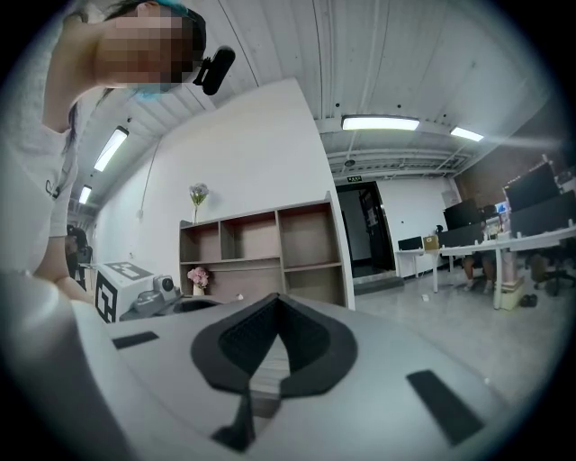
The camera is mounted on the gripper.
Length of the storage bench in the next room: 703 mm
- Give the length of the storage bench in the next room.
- 703 mm
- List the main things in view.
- A person, a shelving unit, flowers, a box with black-and-white markers, desks, monitors, ceiling lights, a dark doorway and a gripper are in view.
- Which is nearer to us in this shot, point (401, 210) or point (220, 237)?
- point (220, 237)
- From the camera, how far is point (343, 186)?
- 3.5 metres
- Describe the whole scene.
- A wide-angle view shows an office-like room with white walls, a ribbed white ceiling and bright strip lights. A person in a white top with a blurred face leans in at the left, and an empty-looking shelving unit stands against the wall in the middle. Desks with monitors are on the right, and a dark gripper is in the foreground.
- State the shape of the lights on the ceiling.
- Long and rectangular
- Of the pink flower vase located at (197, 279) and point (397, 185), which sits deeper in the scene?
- point (397, 185)
